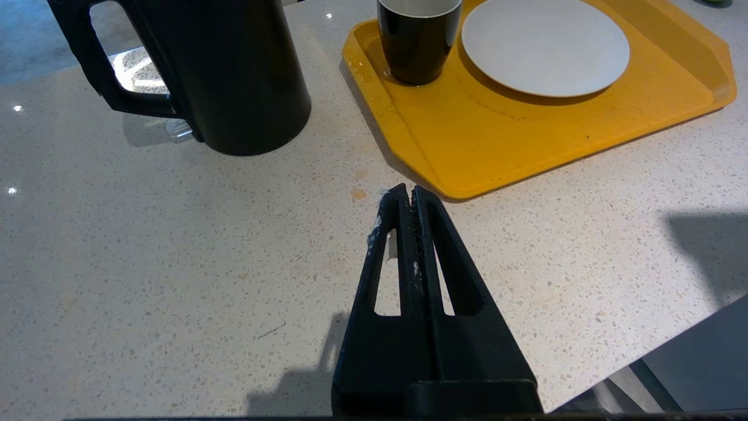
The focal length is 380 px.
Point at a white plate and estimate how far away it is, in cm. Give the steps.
Location: (546, 45)
Endpoints: (464, 48), (629, 48)
Span in pixels = 629 - 464 = 165 px
Actual span ≈ 19.8 cm
Distance from the camera = focal length * actual span / span in pixels = 380 * 19.8 / 165 = 45.6 cm
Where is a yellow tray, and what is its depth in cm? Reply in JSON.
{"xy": [479, 135], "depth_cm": 41.9}
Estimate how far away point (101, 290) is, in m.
0.342
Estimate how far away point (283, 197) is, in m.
0.387
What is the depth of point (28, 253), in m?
0.364
